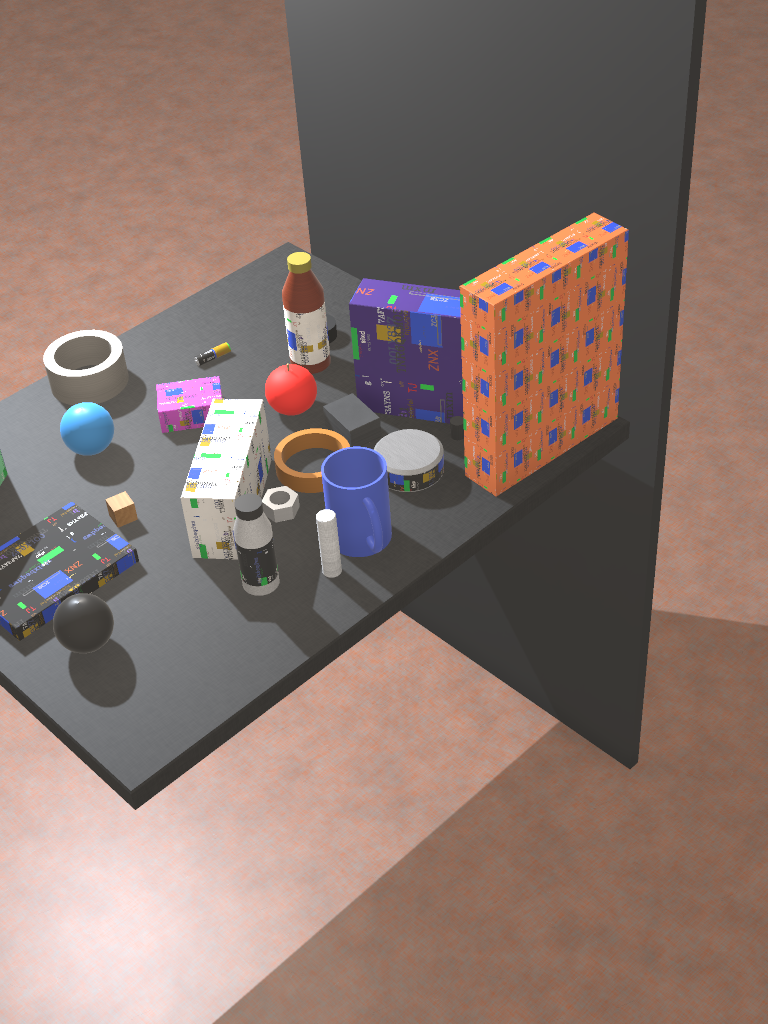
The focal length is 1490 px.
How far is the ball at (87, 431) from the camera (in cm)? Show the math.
Physical size ~ 6.6 cm
Edge pixels: (87, 402), (87, 455)
Size in the image = 455 - 402 = 53 px
Distance from the camera = focal length * physical size / size in the image = 1490 * 6.6 / 53 = 185.5 cm
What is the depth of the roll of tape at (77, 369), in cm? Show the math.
Physical size ~ 10.1 cm
Edge pixels: (48, 377), (124, 358)
Size in the image = sqrt((124 - 48)**2 + (377 - 358)**2) = 78 px
Distance from the camera = focal length * physical size / size in the image = 1490 * 10.1 / 78 = 192.9 cm
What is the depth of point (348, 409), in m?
1.862
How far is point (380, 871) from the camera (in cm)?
226.4
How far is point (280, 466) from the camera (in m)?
1.799
